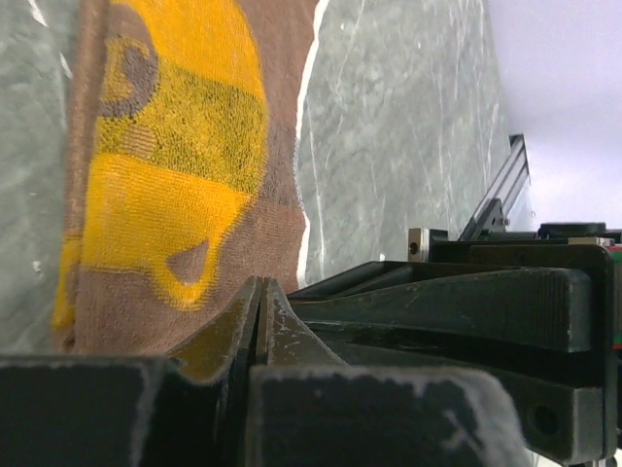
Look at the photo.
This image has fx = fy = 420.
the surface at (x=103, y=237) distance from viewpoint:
144 millimeters
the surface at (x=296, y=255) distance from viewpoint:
239 millimeters
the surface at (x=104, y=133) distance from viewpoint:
148 millimeters
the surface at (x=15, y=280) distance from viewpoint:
144 millimeters
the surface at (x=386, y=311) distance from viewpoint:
149 millimeters
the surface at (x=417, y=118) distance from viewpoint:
409 millimeters
